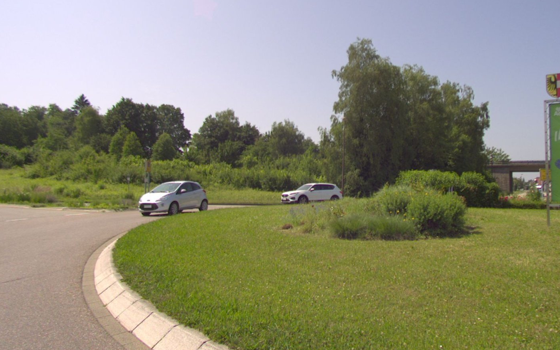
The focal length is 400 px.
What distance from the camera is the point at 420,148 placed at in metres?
50.7

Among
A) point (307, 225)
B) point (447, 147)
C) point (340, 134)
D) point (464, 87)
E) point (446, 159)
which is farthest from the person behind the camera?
point (464, 87)

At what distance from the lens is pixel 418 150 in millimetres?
52927

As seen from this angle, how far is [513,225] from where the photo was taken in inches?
381

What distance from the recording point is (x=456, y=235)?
8218mm

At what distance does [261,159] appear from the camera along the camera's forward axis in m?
76.2

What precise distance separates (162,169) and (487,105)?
61.6 m

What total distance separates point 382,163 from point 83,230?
138 ft

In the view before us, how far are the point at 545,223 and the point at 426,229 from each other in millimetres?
4601

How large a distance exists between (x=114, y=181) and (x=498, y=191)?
4220 cm

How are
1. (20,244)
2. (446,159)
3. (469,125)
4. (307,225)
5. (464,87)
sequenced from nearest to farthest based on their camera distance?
(307,225), (20,244), (446,159), (469,125), (464,87)

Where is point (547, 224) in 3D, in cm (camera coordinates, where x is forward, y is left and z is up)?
(998, -704, -127)

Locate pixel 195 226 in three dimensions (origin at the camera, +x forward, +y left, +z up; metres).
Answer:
(11.14, 2.28, -1.36)

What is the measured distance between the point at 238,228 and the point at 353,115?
35822 mm

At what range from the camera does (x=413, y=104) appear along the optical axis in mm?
53605

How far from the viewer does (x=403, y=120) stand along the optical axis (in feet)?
150

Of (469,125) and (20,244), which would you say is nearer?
(20,244)

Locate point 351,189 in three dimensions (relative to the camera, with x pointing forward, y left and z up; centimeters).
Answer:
(4566, -836, -164)

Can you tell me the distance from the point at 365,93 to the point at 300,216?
35.1 m

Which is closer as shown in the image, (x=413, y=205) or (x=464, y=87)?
(x=413, y=205)

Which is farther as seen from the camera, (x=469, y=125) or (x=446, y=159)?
(x=469, y=125)

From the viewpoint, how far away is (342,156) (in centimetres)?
4958

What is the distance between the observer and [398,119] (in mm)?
45592
